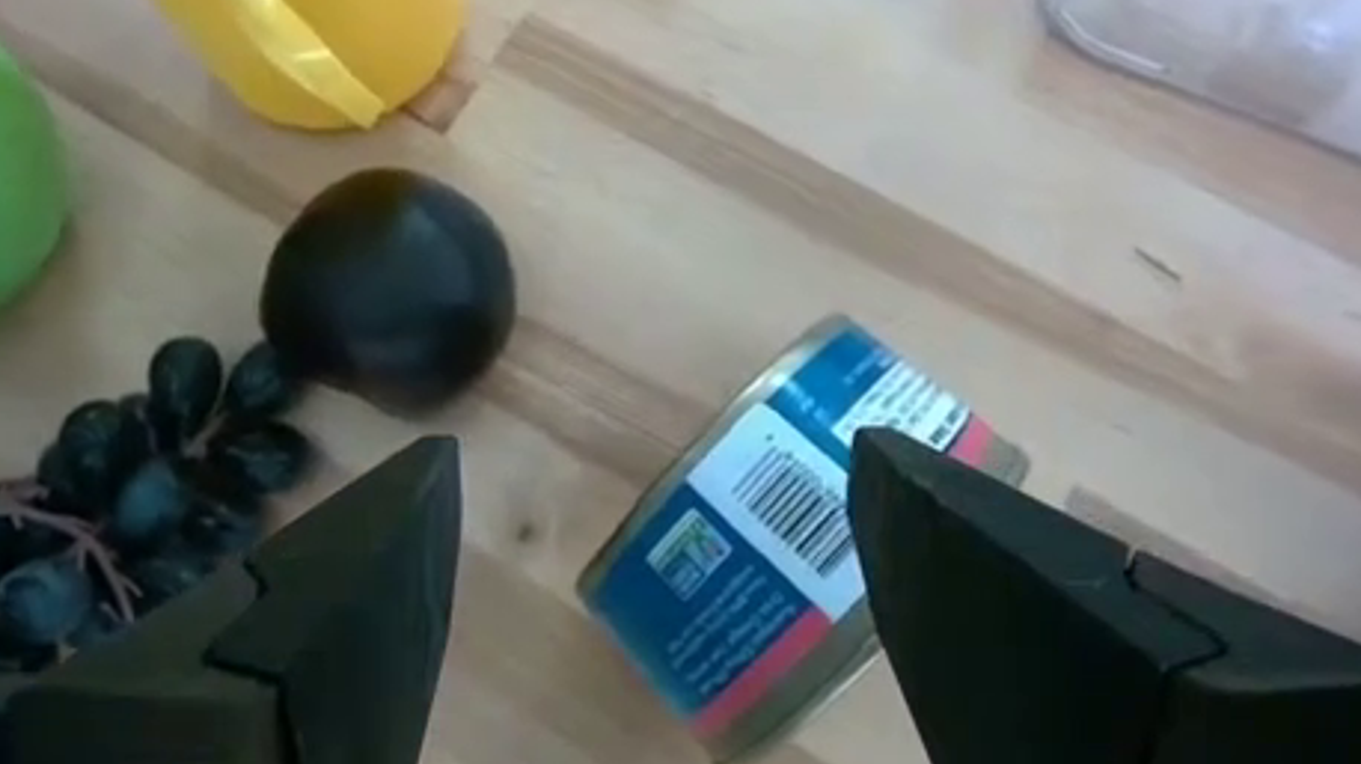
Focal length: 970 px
Query: Asked to hand over the left-hand one of the two as seen in the picture, which would you give, the blue-and-red labelled can at [723, 584] or the dark round fruit at [387, 298]?
Result: The dark round fruit
Query: Calling sorted(objects, key=lambda o: o.y) on pixel coordinates with y pointing down, which is last, the blue-and-red labelled can at [723, 584] or the dark round fruit at [387, 298]?
Result: The blue-and-red labelled can
Query: If the blue-and-red labelled can at [723, 584] were packed so it is in the same image column as the dark round fruit at [387, 298], would that mean pushing it left?
Result: Yes
